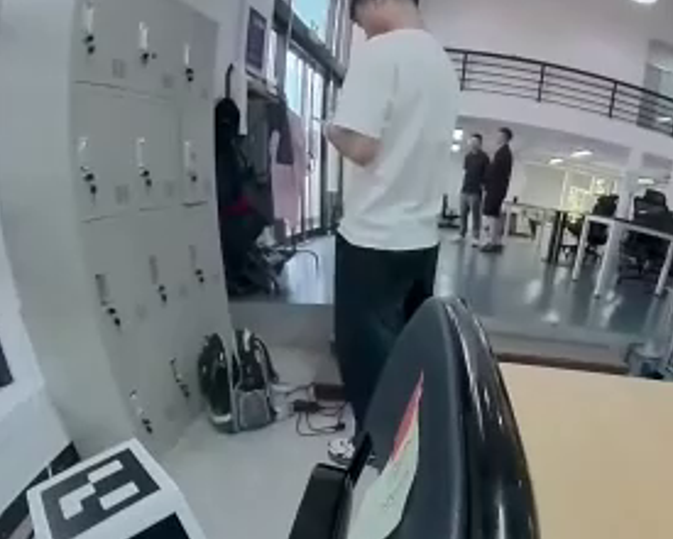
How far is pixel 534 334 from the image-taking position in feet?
6.656

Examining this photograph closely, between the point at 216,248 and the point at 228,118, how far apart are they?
0.856 m

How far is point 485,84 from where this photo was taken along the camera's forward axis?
6.230 meters

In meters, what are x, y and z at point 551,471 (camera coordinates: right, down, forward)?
(0.194, 0.178, 0.264)

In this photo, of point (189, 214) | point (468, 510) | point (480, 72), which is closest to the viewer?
point (468, 510)

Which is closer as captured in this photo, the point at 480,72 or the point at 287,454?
the point at 287,454

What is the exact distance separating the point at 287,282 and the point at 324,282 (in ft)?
0.892

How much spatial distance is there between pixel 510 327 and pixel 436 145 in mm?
1446

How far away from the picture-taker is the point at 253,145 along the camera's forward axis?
2658mm

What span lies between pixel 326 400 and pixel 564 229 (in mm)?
4280

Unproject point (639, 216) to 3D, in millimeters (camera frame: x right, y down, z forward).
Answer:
(3218, -863, 3407)

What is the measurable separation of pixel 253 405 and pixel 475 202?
14.917ft

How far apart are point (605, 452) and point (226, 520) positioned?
1238mm

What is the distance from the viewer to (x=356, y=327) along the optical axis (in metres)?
1.193

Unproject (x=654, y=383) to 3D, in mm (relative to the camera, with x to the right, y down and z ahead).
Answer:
(482, 141, 415)

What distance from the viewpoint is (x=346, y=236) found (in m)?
1.181

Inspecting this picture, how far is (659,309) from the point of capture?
8.748 feet

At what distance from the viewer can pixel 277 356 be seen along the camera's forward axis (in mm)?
2293

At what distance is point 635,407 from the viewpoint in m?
0.355

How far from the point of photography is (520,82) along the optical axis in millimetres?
6071

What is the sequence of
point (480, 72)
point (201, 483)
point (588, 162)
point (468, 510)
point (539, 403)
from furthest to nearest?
point (480, 72) → point (588, 162) → point (201, 483) → point (539, 403) → point (468, 510)

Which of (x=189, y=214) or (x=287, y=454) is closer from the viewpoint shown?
(x=287, y=454)

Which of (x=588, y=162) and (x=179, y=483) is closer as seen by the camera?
(x=179, y=483)
